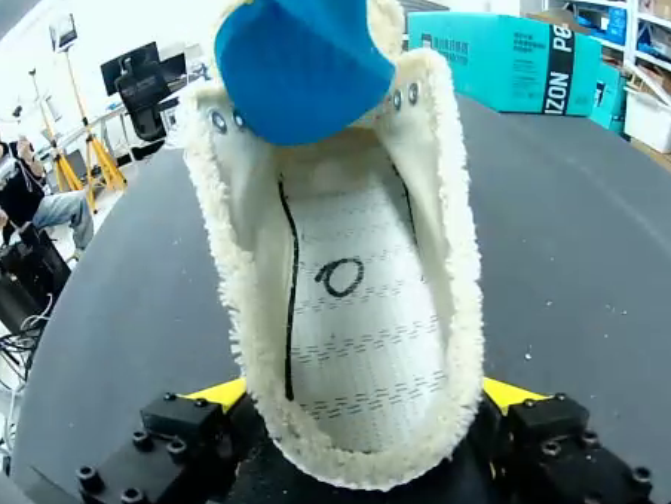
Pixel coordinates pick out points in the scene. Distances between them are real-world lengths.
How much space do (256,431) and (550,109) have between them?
519 millimetres

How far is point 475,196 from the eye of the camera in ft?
0.671

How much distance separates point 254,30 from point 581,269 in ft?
0.634

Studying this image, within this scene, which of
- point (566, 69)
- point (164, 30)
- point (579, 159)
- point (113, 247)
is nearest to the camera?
point (113, 247)

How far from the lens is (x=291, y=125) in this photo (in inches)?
3.71

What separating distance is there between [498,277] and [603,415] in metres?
0.091

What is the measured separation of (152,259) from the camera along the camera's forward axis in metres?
0.198

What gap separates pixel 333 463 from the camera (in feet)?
0.195

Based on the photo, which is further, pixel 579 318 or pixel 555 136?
pixel 555 136

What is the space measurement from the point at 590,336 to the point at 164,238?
28.0 centimetres

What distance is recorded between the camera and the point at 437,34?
43.3cm

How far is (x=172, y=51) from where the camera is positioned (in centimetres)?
236.0

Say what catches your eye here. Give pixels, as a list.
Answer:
- shoe [357,311]

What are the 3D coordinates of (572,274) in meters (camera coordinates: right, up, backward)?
(0.134, -0.012, -0.139)

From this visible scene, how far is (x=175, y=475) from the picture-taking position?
0.045 m

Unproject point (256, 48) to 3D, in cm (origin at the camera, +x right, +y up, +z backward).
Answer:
(-2.3, 5.5, -7.0)

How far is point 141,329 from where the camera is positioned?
15.0cm

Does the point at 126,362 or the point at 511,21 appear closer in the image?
the point at 126,362
